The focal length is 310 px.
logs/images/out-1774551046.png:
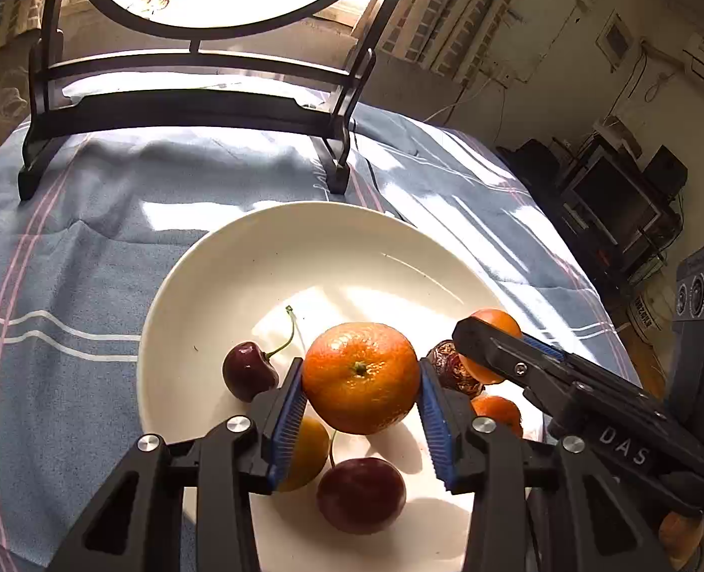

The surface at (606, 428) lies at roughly 2.6 inches from the camera.
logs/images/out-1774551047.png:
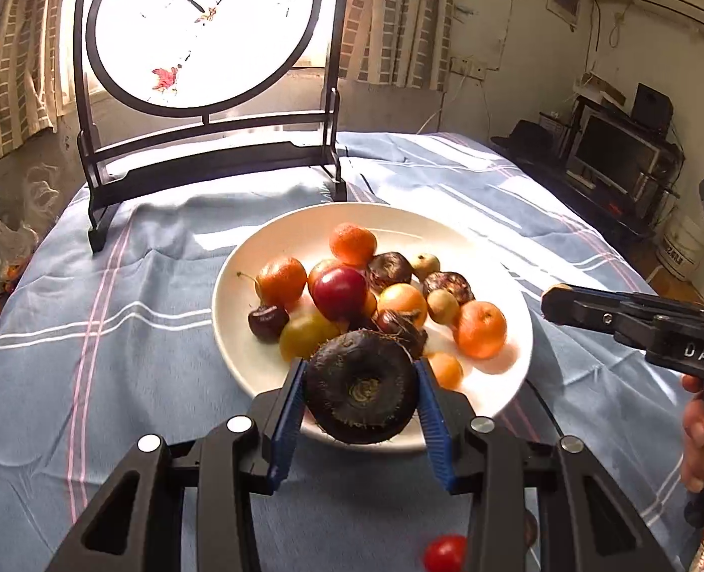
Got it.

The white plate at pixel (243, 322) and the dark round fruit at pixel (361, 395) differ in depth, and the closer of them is the dark round fruit.
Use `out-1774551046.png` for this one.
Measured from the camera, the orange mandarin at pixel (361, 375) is 4.0 inches away.
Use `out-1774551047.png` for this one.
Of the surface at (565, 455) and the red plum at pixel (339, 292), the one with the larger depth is the red plum at pixel (339, 292).
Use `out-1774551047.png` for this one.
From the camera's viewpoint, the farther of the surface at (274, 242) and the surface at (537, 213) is the surface at (537, 213).
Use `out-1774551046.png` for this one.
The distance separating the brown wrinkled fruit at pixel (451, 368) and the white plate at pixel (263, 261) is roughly 5.6 inches.
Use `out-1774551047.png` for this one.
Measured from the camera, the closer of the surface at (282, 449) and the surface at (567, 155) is the surface at (282, 449).
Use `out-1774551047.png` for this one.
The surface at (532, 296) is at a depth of 12.0 inches.
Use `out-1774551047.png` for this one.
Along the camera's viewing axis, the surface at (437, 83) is 34.5 inches out.
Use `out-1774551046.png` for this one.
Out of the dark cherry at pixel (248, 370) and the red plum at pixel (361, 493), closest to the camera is the red plum.
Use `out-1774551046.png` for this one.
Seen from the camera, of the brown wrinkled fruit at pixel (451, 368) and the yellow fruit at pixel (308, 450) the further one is the brown wrinkled fruit.
